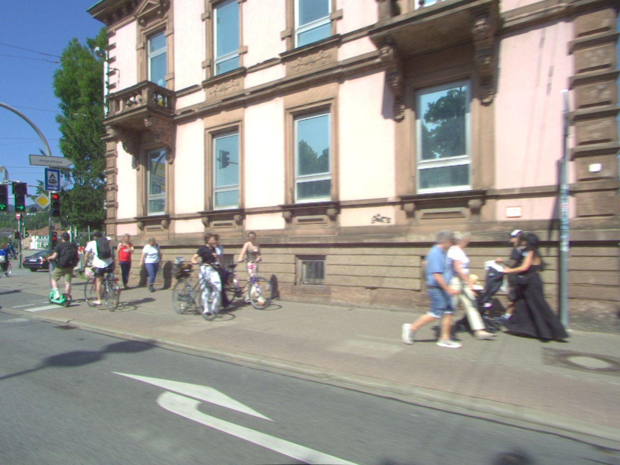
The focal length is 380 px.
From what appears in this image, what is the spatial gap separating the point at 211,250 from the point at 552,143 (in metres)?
6.94

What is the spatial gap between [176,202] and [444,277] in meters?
9.66

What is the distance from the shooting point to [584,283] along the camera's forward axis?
22.3 feet

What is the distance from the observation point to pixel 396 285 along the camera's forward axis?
8.53 meters

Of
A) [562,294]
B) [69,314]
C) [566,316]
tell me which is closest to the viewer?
[566,316]

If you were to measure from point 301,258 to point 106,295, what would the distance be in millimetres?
4745

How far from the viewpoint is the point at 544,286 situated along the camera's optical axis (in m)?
5.85

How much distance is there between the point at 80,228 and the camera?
19764mm

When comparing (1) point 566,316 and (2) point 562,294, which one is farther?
(2) point 562,294

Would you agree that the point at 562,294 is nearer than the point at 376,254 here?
Yes

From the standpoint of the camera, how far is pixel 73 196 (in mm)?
18240

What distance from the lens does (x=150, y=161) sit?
13529 mm

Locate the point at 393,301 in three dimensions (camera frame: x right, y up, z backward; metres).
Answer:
(1.87, -1.50, -8.58)

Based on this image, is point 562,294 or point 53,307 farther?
point 53,307

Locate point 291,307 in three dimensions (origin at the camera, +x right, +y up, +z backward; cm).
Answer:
(-44, -167, -883)

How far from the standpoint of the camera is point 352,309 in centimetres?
862

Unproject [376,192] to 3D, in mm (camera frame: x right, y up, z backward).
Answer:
(1544, 890, -8940)

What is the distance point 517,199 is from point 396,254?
2583mm

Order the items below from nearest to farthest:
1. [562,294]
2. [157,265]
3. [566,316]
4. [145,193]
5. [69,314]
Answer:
[566,316] → [562,294] → [69,314] → [157,265] → [145,193]

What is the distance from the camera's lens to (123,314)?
318 inches

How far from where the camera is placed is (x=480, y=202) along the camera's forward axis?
7.62 m

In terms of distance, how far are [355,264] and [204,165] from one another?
596cm

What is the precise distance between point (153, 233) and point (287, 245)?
18.9ft
